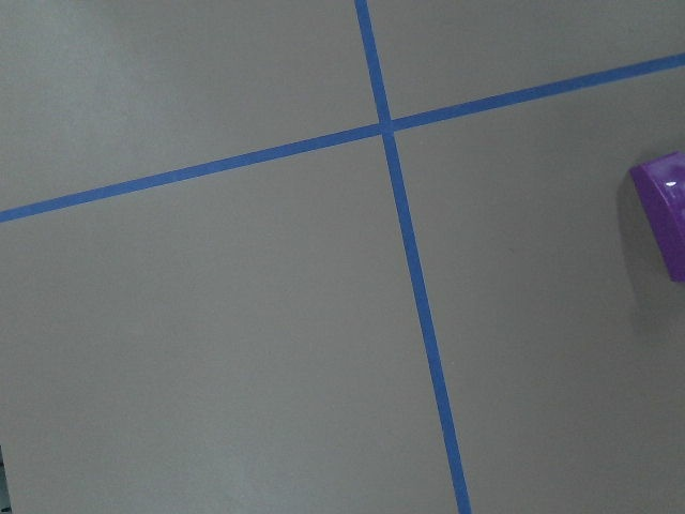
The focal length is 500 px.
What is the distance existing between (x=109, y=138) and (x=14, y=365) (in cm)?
22.4

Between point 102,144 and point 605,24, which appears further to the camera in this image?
point 102,144

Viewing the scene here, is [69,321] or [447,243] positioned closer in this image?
[447,243]

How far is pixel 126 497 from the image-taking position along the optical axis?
17.21 inches

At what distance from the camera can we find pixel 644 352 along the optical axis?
391 mm

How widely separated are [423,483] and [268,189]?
27.8cm

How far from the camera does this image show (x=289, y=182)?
426 millimetres

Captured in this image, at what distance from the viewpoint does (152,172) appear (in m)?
0.44

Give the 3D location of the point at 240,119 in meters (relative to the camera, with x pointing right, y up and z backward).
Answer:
(-0.089, 0.122, -0.432)

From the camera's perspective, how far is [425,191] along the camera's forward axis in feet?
1.35

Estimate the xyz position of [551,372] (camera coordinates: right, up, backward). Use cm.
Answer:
(16.7, -9.0, -39.9)

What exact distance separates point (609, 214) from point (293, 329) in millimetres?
273

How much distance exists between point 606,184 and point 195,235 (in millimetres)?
343

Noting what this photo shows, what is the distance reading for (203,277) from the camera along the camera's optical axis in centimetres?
43.3

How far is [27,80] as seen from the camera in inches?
17.92

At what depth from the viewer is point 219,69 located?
435 mm

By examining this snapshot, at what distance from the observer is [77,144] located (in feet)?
1.47

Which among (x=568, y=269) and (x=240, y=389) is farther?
(x=240, y=389)

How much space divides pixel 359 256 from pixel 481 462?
7.65 inches

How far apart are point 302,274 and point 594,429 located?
0.872 feet

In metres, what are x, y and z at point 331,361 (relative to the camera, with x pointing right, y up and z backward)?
(-0.010, -0.085, -0.419)
